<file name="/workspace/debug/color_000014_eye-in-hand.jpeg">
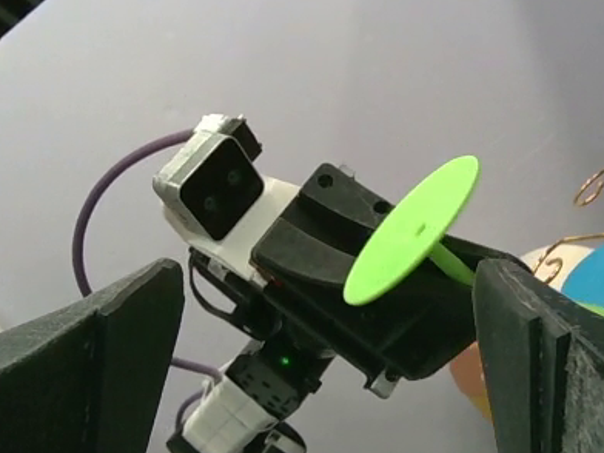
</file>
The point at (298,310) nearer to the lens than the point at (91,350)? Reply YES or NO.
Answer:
NO
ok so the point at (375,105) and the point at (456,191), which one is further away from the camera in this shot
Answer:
the point at (375,105)
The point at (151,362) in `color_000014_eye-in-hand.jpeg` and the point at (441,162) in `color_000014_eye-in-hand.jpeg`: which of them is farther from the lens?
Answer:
the point at (441,162) in `color_000014_eye-in-hand.jpeg`
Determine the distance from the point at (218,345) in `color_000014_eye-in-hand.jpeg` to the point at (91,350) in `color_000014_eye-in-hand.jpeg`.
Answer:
approx. 75.0 centimetres
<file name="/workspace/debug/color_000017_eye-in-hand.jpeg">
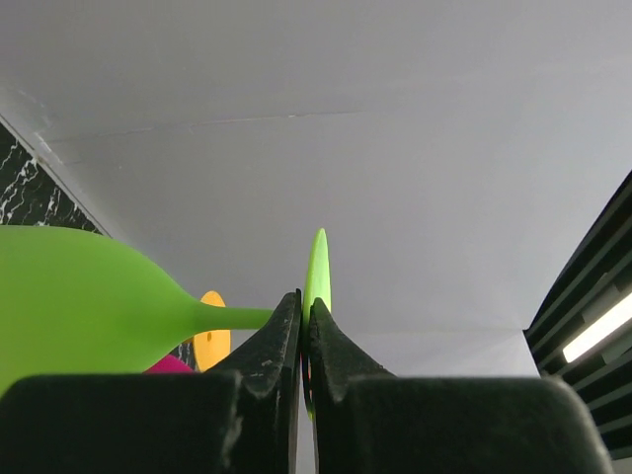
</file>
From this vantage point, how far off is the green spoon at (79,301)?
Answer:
approx. 14.5 centimetres
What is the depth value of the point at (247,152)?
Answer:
approx. 62.7 centimetres
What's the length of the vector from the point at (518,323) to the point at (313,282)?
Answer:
approx. 120.5 centimetres
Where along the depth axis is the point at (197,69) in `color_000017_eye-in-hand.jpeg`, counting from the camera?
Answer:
approx. 50.6 centimetres
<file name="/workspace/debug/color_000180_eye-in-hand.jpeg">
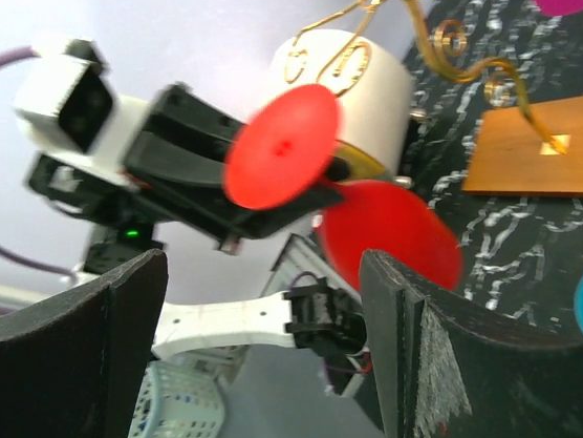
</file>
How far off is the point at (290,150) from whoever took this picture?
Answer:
approx. 20.7 centimetres
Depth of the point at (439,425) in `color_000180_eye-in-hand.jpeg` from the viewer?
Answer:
approx. 7.9 centimetres
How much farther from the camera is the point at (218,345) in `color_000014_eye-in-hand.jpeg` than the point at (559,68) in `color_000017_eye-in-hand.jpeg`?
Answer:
31.4 centimetres
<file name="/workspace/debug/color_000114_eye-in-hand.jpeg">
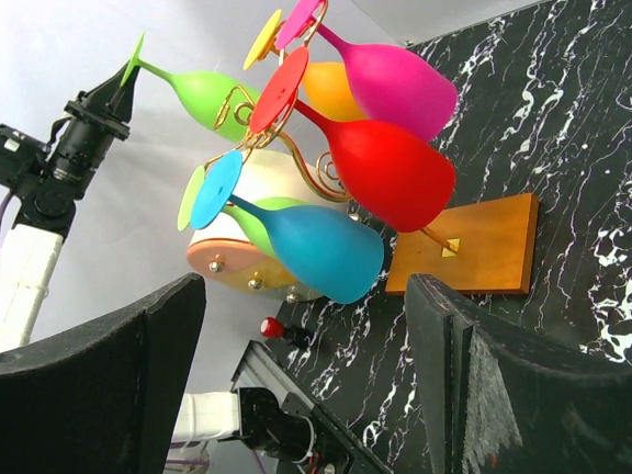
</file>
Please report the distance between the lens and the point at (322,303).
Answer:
approx. 77.8 centimetres
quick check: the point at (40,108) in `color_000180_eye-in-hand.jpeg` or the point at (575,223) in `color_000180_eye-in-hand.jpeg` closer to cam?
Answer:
the point at (40,108) in `color_000180_eye-in-hand.jpeg`
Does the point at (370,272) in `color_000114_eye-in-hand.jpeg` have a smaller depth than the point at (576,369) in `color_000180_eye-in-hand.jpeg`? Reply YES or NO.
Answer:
NO
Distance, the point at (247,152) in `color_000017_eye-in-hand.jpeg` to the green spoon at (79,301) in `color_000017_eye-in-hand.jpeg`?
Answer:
approx. 50.9 centimetres
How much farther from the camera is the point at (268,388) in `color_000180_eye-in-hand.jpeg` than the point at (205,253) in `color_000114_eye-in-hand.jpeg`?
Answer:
12.4 centimetres
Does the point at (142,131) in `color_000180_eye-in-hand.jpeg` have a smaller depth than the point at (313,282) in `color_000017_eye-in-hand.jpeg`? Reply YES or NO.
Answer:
NO
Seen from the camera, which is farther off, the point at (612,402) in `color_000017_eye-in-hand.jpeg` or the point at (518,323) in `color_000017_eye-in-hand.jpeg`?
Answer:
the point at (612,402) in `color_000017_eye-in-hand.jpeg`
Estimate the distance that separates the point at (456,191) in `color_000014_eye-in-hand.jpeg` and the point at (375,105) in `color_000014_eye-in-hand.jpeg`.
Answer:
approx. 66.4 centimetres
